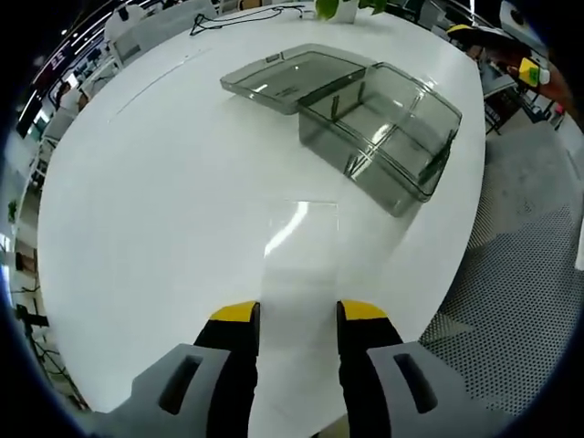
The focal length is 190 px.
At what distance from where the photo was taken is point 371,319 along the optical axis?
78 mm

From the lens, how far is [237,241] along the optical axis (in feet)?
0.450

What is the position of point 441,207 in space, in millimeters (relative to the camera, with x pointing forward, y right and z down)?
(146, 139, -10)

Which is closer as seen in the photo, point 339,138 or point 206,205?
point 339,138

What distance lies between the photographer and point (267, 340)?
0.372ft

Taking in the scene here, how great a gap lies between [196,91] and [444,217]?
13.57 inches

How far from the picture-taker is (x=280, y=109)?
141mm

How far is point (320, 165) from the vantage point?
0.158 metres

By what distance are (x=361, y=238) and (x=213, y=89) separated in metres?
0.260

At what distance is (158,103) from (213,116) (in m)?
0.145

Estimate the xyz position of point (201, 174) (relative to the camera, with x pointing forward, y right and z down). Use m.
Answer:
(0.157, -0.086, -0.039)

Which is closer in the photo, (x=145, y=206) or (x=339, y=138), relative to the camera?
(x=339, y=138)

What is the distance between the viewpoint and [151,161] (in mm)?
165

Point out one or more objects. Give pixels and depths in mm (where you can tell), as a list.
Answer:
- flat clear divider (299, 251)
- box (384, 122): 179 mm

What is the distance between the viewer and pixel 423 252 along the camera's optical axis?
0.437 feet

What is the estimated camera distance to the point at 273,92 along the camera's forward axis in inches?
6.13

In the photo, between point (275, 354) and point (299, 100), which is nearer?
point (275, 354)

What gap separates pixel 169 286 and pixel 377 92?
0.310 meters
